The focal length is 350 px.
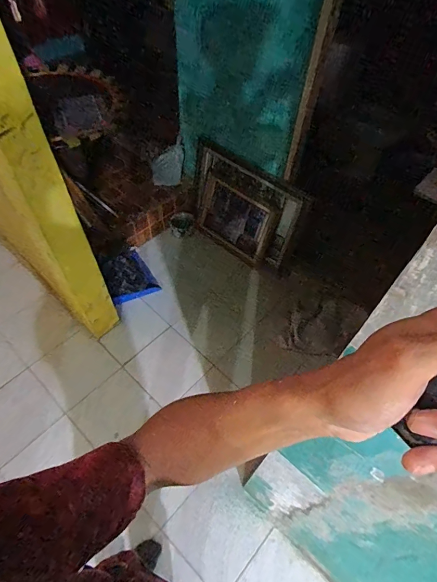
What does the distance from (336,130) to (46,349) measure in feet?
5.25

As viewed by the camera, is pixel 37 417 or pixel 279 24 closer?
pixel 279 24

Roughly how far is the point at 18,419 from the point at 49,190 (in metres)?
0.95

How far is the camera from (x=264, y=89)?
148.3 cm

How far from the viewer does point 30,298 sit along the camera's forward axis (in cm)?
175.1

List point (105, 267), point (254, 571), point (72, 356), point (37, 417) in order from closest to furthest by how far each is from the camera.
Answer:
1. point (254, 571)
2. point (37, 417)
3. point (72, 356)
4. point (105, 267)

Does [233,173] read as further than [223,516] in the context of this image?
Yes

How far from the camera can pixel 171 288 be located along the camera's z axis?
5.794 ft

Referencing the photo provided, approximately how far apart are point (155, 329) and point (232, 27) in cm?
131.8

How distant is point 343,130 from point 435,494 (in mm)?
1437

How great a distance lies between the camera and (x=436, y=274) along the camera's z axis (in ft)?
0.93

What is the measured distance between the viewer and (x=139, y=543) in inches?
47.48

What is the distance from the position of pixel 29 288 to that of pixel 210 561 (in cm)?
142.7

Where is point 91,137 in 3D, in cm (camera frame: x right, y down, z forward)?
(-68.8, -83.2, 191.2)

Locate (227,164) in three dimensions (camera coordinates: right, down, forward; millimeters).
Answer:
(48, -671, 1871)

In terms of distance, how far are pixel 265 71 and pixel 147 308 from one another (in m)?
1.15

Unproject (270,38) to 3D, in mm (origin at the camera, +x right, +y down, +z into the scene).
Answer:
(196, -947, 1325)

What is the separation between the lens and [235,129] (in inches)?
67.31

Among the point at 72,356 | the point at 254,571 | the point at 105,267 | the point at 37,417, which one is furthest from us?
the point at 105,267

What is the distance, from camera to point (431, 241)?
27.1cm

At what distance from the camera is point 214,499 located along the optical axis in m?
1.30

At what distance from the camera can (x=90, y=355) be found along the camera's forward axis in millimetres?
1604

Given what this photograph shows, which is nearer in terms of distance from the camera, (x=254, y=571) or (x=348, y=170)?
(x=254, y=571)
